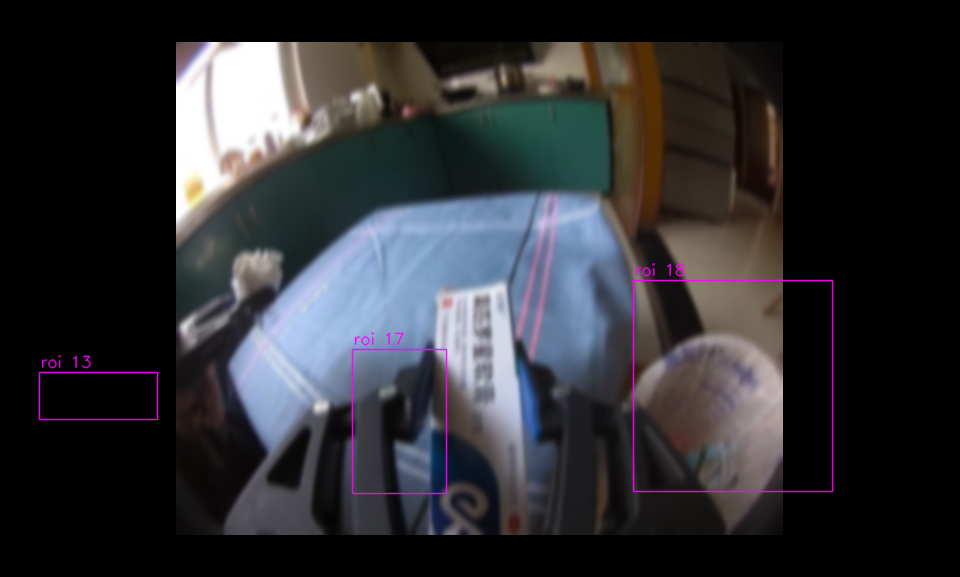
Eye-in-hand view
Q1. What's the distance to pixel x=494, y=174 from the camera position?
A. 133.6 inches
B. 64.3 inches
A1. B

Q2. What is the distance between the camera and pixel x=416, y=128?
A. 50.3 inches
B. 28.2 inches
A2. A

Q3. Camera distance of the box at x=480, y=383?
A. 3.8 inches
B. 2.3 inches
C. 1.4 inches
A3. A

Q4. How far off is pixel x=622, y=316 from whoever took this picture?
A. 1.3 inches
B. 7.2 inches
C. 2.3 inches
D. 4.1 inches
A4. B

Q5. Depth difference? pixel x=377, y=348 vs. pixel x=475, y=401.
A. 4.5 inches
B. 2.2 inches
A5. A

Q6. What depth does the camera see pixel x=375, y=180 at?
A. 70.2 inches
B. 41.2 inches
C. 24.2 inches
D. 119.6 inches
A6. B

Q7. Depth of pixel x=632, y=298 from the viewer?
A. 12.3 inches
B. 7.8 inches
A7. B

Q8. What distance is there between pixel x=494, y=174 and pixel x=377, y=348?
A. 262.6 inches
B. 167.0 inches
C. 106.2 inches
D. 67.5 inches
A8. D

